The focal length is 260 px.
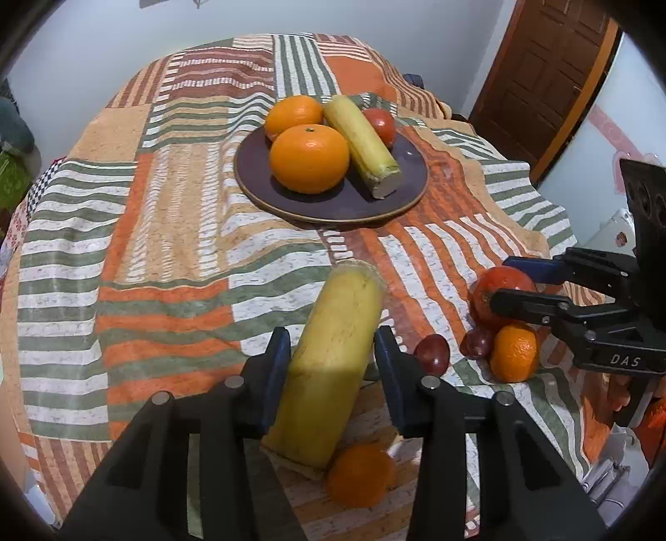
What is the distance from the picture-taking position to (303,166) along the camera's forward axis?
0.607ft

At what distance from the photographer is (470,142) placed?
328mm

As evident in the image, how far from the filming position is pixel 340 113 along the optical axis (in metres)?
0.210

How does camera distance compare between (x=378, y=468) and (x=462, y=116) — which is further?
(x=462, y=116)

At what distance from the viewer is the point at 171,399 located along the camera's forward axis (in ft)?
0.204

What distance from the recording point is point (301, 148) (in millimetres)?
182

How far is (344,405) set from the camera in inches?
3.82

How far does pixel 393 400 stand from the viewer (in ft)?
0.251

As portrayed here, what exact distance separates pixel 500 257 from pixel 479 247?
2.2cm

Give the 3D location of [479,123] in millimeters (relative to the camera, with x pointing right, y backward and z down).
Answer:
(1241, -1668, -1239)

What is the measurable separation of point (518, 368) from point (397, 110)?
0.441m

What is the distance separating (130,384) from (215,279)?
9.6 cm

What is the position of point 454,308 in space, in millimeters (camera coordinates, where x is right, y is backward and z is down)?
(83, -160, 27)

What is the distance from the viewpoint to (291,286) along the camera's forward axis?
16.2cm

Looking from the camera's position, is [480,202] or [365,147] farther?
[480,202]

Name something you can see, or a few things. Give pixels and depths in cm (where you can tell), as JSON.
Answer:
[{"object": "wooden door", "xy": [545, 71]}, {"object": "small orange", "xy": [360, 475], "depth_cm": 8.2}, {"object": "striped patchwork cloth", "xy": [167, 258], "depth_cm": 16.8}, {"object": "dark plate", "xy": [410, 194], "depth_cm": 21.6}, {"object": "long yellow fruit", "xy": [337, 358], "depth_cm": 10.4}]

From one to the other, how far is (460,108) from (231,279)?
96.75 inches

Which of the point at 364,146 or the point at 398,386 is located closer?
the point at 398,386
